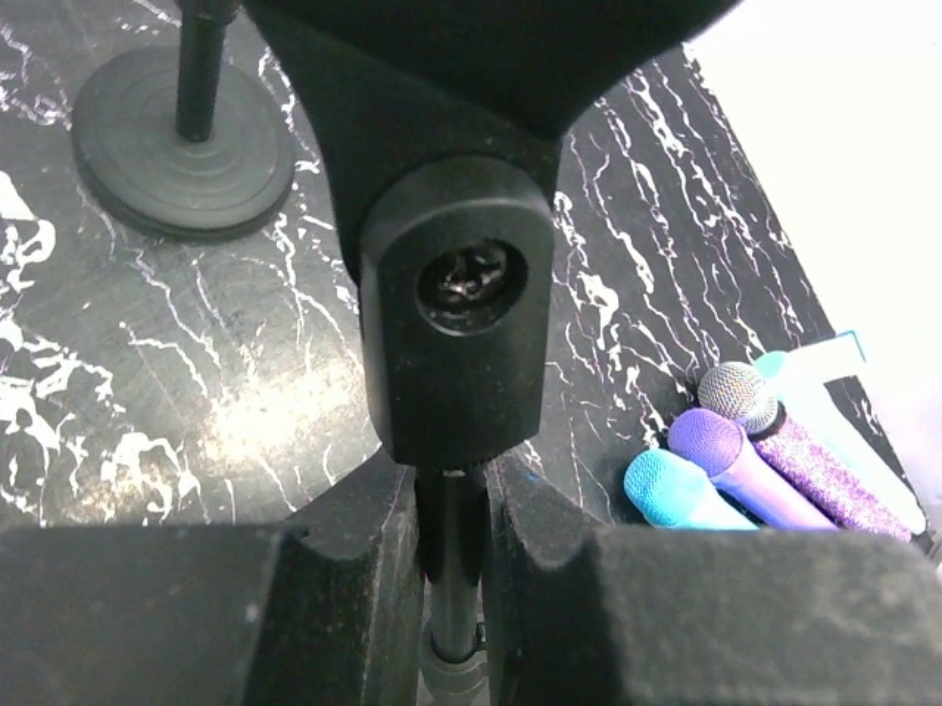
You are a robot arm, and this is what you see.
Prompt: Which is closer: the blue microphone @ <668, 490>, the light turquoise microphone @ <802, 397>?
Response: the blue microphone

